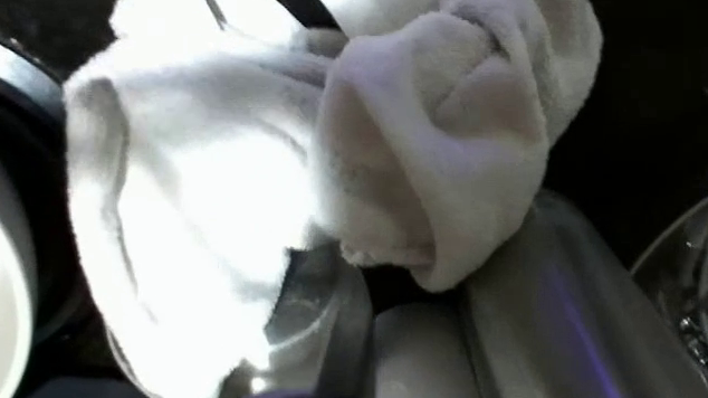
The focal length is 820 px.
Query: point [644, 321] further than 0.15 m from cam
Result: yes
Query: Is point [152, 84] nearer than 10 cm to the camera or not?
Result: no
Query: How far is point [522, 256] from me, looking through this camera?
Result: around 32.5 cm
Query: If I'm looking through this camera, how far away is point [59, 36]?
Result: around 34.1 cm
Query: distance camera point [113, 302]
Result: around 32.0 cm
